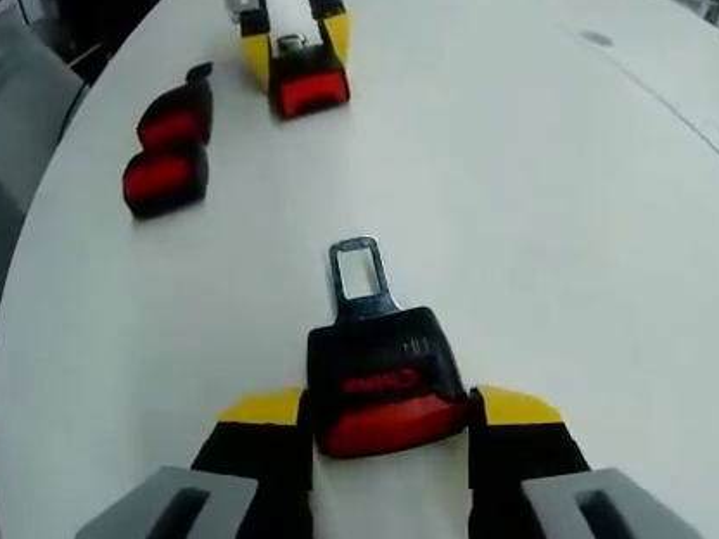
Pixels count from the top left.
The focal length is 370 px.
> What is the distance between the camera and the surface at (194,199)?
0.19 meters
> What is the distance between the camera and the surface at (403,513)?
0.10 meters
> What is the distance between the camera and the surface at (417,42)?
0.29 meters
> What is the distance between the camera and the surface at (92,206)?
0.21 meters
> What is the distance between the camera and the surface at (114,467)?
0.12 meters
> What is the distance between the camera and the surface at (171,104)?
0.21 meters
